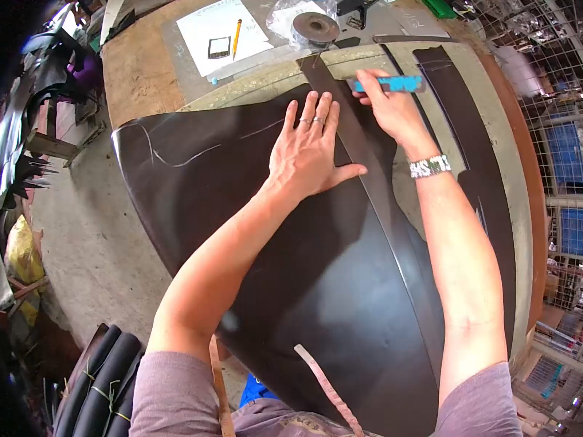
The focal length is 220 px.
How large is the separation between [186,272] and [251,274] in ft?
0.488

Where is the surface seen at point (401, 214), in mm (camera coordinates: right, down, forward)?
(203, -8, 381)

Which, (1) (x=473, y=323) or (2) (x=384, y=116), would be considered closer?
(1) (x=473, y=323)

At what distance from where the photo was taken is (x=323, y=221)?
1.209ft

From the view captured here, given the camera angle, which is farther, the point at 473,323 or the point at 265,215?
the point at 265,215

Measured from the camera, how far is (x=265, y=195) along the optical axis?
0.292m

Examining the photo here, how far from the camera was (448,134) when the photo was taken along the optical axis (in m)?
0.389

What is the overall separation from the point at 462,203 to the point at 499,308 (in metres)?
0.133

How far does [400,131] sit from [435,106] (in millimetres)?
259

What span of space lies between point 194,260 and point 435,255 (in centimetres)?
29.0

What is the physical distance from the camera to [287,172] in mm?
304

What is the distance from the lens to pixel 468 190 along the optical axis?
2.778 feet

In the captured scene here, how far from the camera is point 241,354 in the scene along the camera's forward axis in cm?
37.2

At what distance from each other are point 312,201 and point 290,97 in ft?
0.584

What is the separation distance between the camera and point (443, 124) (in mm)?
387

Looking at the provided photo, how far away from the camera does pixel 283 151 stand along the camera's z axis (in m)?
0.317

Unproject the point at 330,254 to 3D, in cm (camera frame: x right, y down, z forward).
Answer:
(6.6, 6.2, 37.7)

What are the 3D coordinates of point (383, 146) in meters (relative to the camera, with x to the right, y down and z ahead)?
(0.164, -0.133, 0.368)

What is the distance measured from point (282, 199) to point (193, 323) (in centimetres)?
18.9

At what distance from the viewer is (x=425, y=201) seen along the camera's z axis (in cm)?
23.9
